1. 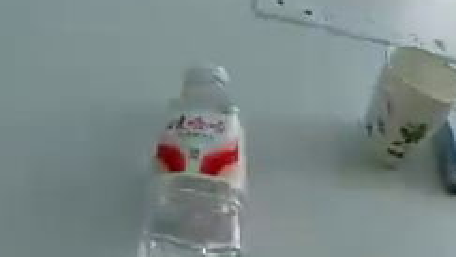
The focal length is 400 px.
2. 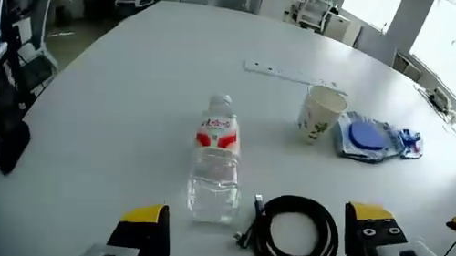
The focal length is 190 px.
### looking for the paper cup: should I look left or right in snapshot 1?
right

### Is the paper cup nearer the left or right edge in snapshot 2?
right

